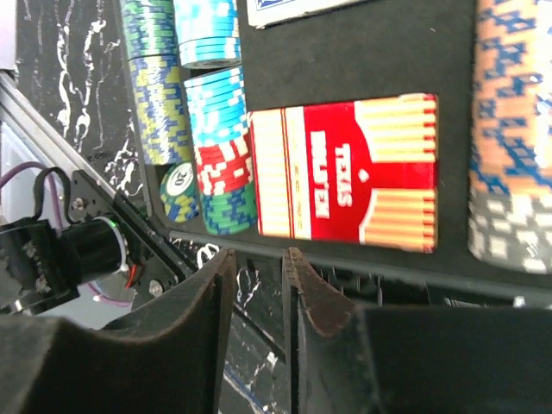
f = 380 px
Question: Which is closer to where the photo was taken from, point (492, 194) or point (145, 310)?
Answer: Point (145, 310)

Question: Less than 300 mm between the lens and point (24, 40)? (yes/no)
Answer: No

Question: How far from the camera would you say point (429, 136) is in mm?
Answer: 149 mm

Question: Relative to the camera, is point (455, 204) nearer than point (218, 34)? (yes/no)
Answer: Yes

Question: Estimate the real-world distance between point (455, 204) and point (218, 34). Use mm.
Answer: 144 mm

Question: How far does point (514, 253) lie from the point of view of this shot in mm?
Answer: 134 mm

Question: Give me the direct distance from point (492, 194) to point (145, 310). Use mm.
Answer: 124 mm

